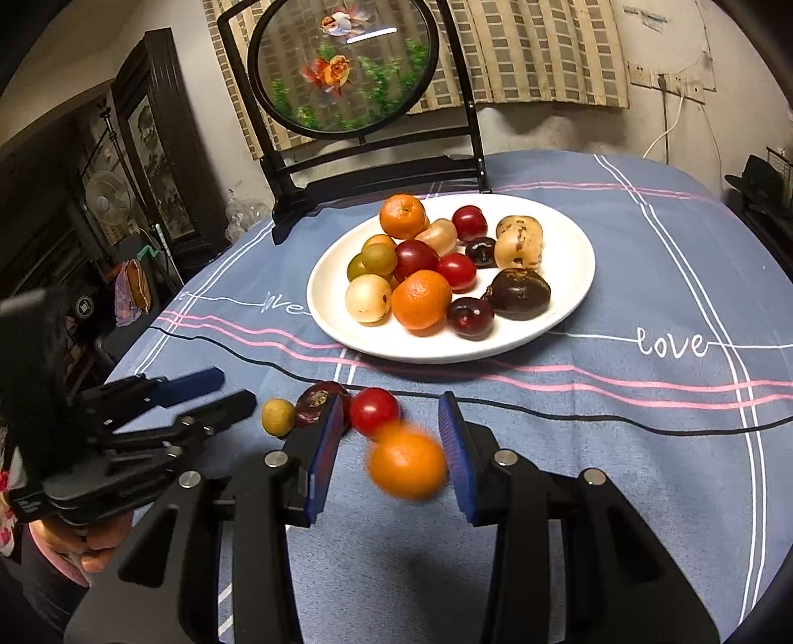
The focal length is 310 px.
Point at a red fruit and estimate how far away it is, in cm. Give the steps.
Location: (374, 411)
Edge pixels: (352, 426), (393, 395)
Size in the image = √((393 − 352)² + (426 − 395)²) = 51 px
True size ≈ 3.0 cm
Distance = focal length × true size ÷ size in the image = 310 × 3.0 ÷ 51 = 18.2 cm
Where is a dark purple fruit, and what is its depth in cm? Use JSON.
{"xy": [314, 399], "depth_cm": 19.2}
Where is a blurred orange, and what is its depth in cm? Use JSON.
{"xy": [407, 463], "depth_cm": 13.1}
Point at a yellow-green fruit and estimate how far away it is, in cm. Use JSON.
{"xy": [278, 417], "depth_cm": 18.9}
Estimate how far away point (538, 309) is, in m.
0.196
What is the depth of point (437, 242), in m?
0.269
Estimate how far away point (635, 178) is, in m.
0.316
